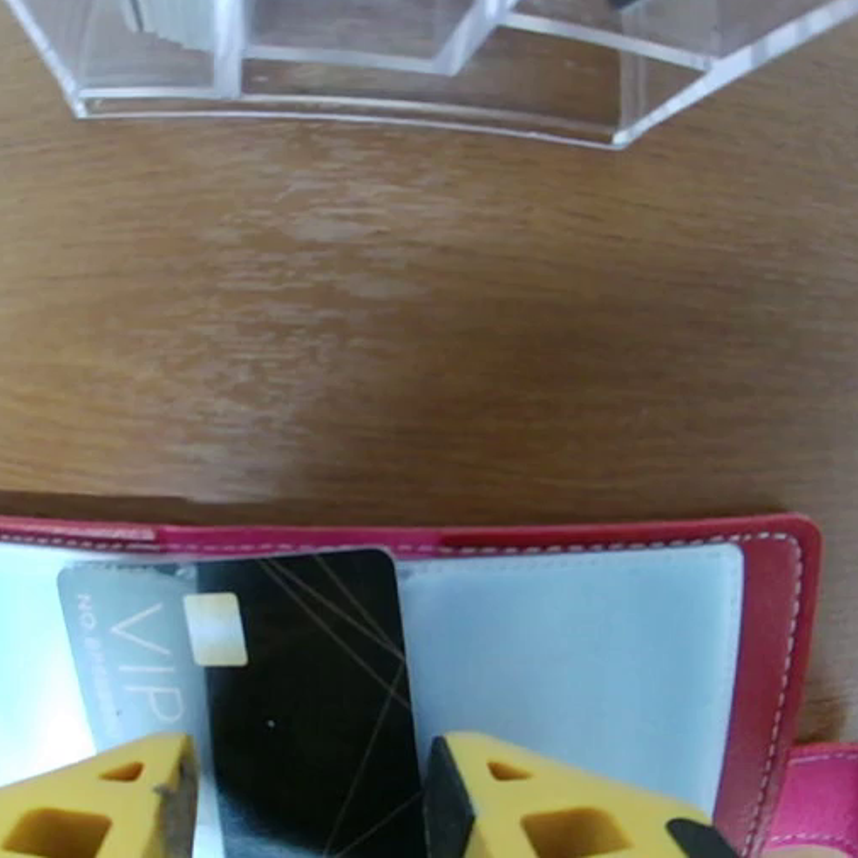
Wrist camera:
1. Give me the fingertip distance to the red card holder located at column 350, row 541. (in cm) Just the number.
3.0
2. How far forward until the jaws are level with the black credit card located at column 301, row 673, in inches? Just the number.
0.4
